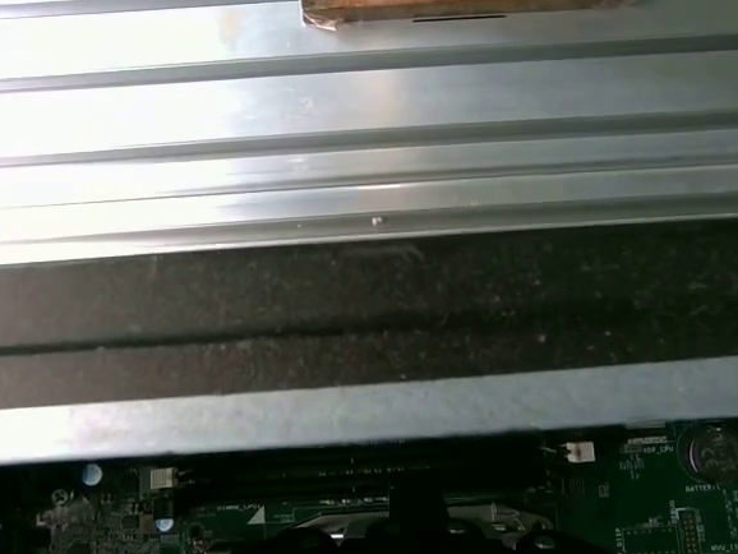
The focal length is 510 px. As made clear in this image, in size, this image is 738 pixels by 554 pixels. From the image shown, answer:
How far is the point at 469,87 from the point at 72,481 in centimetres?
23.3

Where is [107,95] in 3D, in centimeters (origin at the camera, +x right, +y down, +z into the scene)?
(-12.2, -8.5, 24.0)

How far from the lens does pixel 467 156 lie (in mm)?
230

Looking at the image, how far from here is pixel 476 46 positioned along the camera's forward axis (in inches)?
9.42

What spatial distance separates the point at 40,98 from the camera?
0.791 feet

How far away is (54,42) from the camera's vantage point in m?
0.25

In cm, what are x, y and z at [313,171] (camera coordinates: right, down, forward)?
(-2.5, -4.8, 23.1)

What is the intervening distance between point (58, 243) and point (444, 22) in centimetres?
20.6

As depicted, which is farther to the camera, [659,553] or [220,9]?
[220,9]

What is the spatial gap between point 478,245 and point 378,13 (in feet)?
0.74

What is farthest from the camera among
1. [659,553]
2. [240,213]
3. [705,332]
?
[240,213]

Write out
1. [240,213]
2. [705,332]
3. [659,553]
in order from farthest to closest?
[240,213] → [659,553] → [705,332]

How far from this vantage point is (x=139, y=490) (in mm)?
187

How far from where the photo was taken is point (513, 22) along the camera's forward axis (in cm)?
24.0

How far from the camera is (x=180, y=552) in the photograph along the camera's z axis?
18.2 centimetres

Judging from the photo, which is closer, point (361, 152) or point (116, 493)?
point (116, 493)

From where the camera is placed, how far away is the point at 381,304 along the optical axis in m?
0.05

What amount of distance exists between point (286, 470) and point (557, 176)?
17.0 centimetres

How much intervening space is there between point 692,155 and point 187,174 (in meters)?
0.23

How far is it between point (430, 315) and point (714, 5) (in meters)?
0.28

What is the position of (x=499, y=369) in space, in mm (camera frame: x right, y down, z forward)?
(12, 9, 46)

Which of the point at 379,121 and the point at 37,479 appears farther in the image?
the point at 379,121

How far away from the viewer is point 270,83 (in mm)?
239
